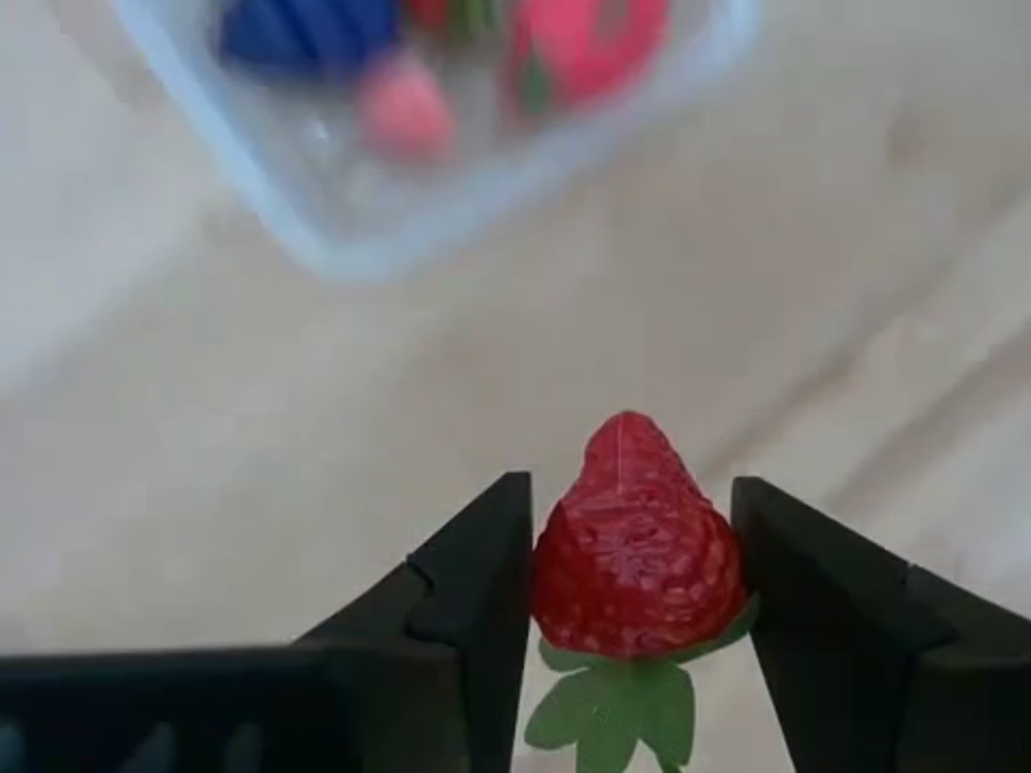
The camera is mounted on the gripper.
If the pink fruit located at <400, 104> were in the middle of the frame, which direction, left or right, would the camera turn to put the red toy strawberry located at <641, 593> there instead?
right

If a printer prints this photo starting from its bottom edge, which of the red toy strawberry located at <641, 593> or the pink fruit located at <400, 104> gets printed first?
the red toy strawberry

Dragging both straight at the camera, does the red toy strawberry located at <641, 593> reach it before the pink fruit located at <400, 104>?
yes

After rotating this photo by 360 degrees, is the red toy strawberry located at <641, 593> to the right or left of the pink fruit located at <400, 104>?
right

